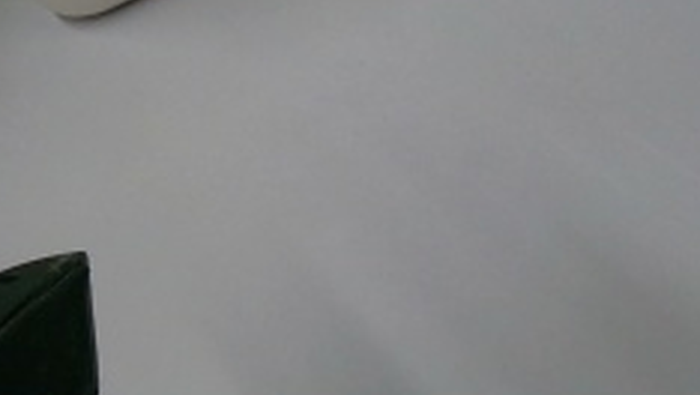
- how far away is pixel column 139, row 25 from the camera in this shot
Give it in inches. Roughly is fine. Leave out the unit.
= 13
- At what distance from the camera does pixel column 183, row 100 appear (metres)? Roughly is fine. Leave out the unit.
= 0.29
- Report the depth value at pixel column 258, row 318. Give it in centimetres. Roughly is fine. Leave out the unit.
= 22
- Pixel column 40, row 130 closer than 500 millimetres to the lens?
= yes
